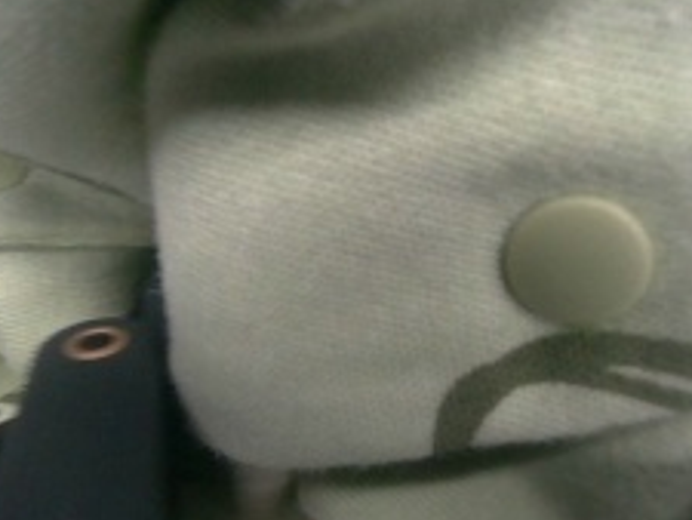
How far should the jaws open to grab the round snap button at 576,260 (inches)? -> 0.5 inches
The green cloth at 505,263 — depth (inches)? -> 2.3 inches
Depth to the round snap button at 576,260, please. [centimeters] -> 5.6 centimeters
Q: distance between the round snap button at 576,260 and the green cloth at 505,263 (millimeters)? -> 6 millimeters
